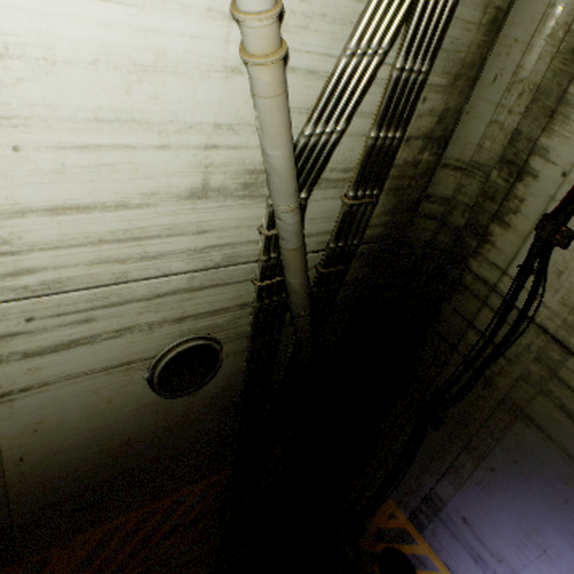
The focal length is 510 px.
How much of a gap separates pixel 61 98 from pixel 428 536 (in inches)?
284

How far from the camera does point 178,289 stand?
4673 millimetres

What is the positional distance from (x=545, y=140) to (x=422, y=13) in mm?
1953

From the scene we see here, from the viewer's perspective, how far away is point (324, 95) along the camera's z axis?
4.08 metres

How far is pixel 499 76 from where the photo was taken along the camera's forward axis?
524 centimetres

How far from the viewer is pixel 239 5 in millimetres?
3256

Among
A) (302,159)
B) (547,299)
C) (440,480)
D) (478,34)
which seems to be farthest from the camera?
(440,480)

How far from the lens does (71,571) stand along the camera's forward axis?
22.3 ft

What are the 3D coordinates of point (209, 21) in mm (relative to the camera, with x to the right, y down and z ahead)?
(-476, -1648, 3391)

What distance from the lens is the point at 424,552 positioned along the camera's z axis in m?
7.42

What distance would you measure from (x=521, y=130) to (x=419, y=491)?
508 cm

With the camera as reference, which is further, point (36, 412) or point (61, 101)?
point (36, 412)

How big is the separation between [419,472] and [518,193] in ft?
13.7

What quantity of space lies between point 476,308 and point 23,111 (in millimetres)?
4974

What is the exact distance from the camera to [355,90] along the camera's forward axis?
4.19m

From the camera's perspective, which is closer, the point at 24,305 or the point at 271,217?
the point at 24,305

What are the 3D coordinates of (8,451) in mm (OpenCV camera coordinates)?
(-2526, 1516, 4731)

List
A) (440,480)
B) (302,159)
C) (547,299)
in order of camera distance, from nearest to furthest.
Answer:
(302,159) < (547,299) < (440,480)

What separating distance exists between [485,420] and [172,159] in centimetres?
482

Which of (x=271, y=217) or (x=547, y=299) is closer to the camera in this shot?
(x=271, y=217)

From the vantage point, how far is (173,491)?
7011 millimetres

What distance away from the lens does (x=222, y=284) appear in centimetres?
495

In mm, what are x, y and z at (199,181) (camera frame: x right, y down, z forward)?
(-664, -795, 4091)
